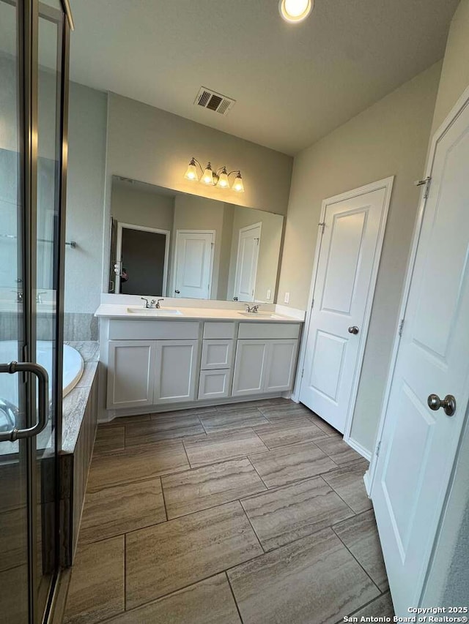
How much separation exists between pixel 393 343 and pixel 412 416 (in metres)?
0.60

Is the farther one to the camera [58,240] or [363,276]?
[363,276]

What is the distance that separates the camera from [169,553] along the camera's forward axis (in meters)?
1.12

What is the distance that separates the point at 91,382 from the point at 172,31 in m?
2.24

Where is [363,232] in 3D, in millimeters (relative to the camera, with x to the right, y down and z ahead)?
(1040, -640, 2029)

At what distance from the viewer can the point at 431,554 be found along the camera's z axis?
76cm

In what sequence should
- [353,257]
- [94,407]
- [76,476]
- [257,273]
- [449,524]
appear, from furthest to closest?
1. [257,273]
2. [353,257]
3. [94,407]
4. [76,476]
5. [449,524]

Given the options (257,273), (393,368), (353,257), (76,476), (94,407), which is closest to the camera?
(76,476)

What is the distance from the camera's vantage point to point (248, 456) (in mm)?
1781

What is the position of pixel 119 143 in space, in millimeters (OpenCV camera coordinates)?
(-1011, -1482, 2197)

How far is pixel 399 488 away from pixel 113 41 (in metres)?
3.05

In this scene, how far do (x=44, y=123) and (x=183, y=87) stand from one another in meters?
1.78

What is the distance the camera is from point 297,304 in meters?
2.76

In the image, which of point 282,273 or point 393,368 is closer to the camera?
point 393,368

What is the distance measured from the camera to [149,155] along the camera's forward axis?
2.30m

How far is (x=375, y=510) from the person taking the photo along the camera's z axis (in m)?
1.38

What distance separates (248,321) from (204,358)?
0.53 meters

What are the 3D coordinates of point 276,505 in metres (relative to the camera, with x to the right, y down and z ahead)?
(0.24, 1.09, 1.41)

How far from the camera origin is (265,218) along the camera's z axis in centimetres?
292

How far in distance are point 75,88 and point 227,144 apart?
135cm

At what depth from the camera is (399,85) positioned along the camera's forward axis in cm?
179

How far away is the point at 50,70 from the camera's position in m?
0.77

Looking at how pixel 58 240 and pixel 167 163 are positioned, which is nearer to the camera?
pixel 58 240
